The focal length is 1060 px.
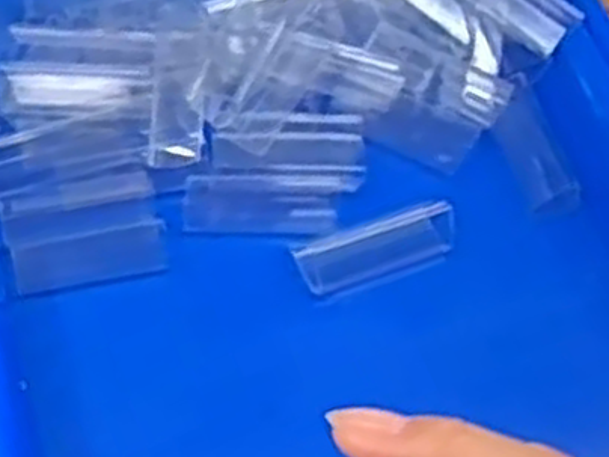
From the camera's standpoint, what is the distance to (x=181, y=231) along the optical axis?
374 millimetres

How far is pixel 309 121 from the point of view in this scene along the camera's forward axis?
399 millimetres

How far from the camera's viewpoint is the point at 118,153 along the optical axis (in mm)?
382

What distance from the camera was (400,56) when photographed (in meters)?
0.414

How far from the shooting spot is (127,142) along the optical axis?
15.08 inches

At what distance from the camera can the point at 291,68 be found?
15.92 inches

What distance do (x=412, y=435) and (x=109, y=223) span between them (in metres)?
0.181

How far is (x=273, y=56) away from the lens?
40.3cm

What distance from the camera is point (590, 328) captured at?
386 millimetres

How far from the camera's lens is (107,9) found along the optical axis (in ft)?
1.323

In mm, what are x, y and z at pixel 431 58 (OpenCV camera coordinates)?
(44, -62, 415)

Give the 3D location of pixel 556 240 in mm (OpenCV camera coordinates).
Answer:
(85, 5, 398)

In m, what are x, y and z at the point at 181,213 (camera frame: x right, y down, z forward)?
(-0.044, -0.005, 0.375)
